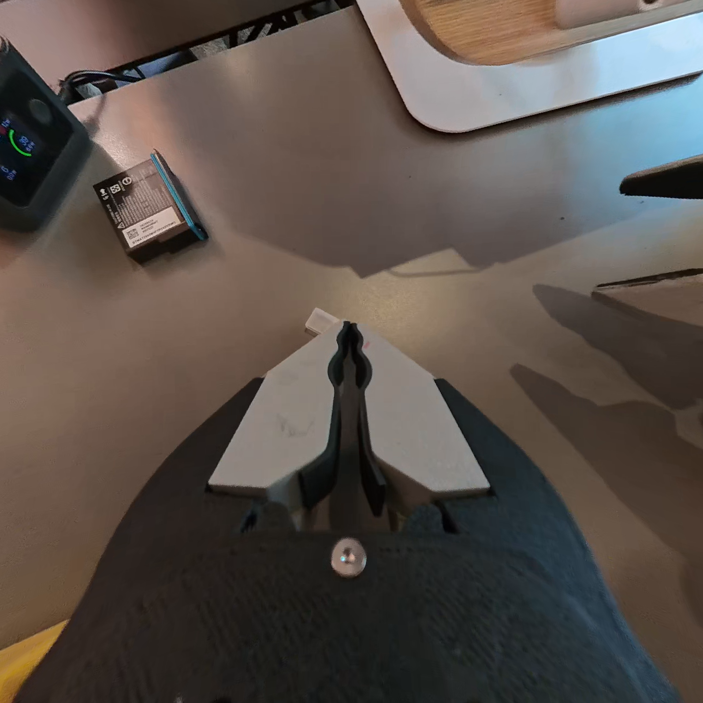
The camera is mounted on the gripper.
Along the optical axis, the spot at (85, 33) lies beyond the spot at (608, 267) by 1.4 inches.
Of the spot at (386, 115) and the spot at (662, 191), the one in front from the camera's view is the spot at (662, 191).
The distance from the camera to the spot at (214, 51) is 8.3 inches.
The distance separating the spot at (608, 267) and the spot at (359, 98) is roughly 7.3 inches.
